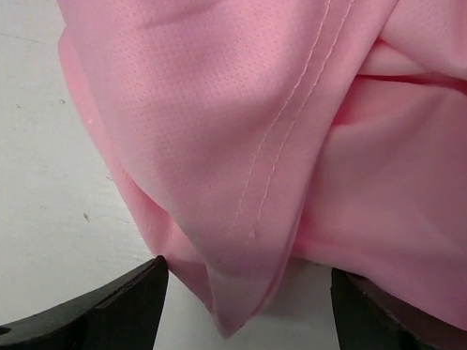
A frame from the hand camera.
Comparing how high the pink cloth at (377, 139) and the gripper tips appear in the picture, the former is higher.
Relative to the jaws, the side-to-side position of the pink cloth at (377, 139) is 43 millimetres right.
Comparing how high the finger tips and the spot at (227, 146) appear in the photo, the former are lower.
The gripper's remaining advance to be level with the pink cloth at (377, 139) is 17 millimetres.
